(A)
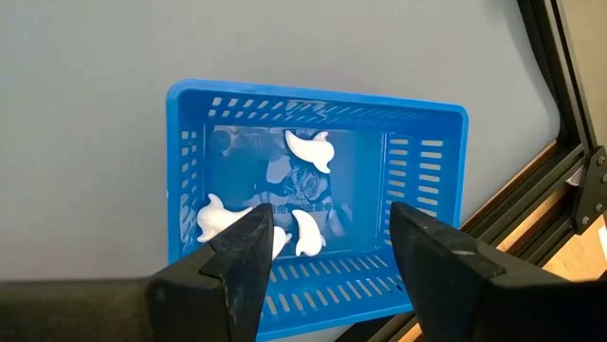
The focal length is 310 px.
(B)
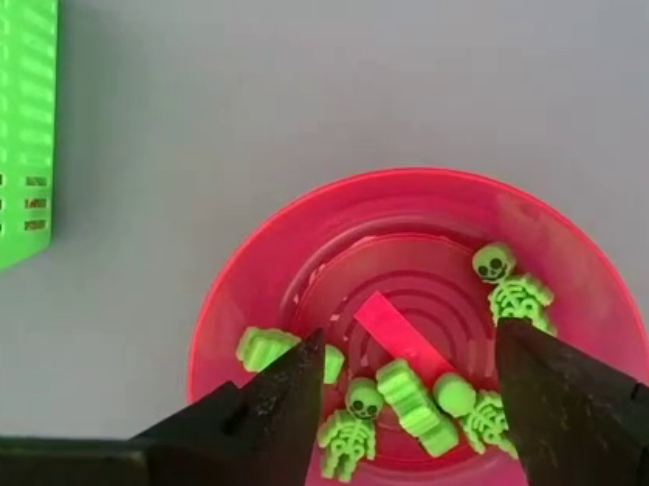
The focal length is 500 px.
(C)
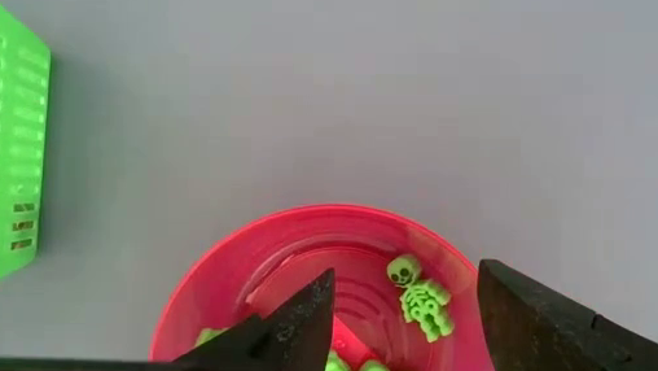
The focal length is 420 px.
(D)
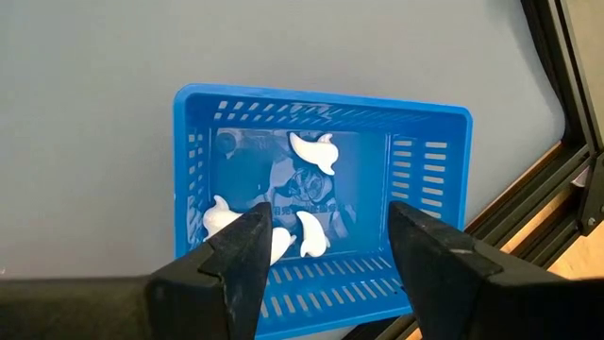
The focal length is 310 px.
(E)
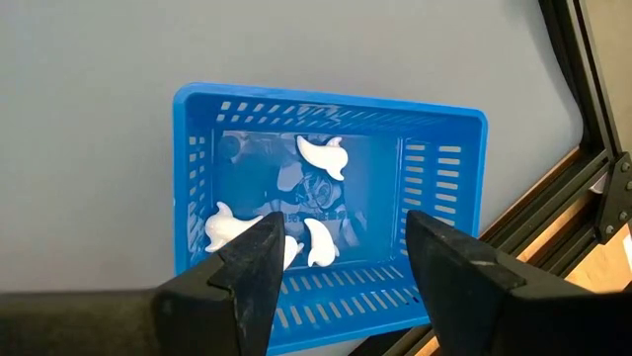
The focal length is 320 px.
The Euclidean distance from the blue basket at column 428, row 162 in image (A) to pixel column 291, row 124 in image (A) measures 8.7 cm.
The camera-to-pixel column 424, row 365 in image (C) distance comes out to 16.4 cm.
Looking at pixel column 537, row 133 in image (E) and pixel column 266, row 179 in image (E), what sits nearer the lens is pixel column 266, row 179 in image (E).
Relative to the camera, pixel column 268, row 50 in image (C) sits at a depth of 17.9 cm.
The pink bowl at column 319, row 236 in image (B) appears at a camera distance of 15.6 cm.
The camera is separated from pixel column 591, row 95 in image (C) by 17.3 cm.
